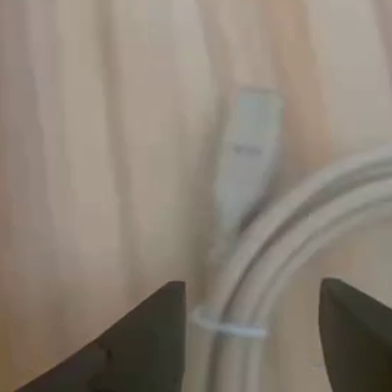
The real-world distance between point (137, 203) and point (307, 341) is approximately 7 centimeters.
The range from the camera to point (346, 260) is 14 centimeters.
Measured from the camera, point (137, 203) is 15 centimeters away.
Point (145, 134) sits 15 centimeters from the camera.
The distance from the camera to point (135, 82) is 15 centimeters.
